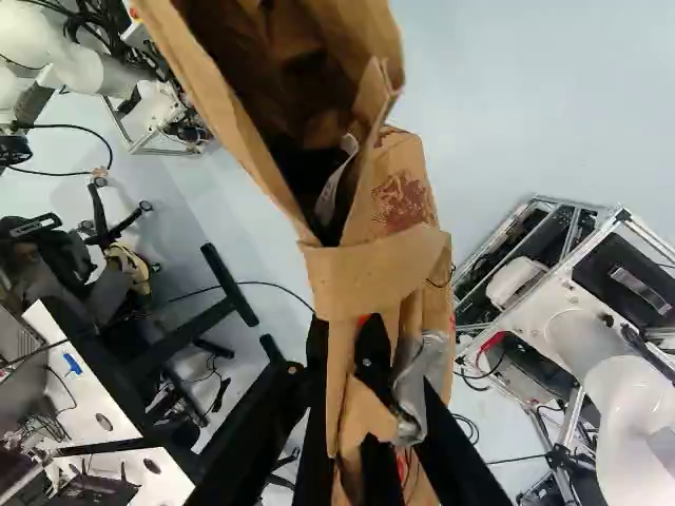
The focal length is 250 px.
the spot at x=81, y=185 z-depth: 1.6 metres.
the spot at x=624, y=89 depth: 0.9 metres.
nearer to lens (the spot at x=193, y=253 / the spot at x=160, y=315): The spot at x=193, y=253.
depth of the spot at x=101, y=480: 1.1 metres.
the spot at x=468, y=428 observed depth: 1.5 metres.
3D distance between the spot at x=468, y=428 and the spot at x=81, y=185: 2.9 metres.
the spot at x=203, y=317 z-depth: 1.3 metres.
